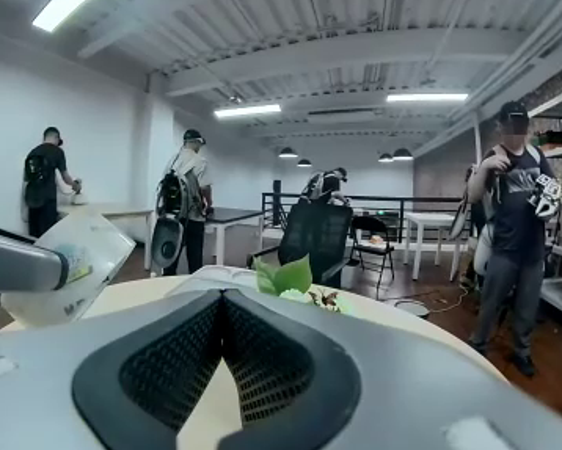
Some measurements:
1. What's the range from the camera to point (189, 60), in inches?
105.0 in or so.
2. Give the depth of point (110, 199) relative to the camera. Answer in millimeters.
2763 mm from the camera.
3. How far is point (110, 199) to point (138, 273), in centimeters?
It comes to 112.9 cm.
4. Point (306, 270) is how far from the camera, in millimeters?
The camera is 364 mm from point (306, 270).
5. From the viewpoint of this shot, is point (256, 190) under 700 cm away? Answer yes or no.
Yes
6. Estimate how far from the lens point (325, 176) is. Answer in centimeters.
364.1 cm, roughly.
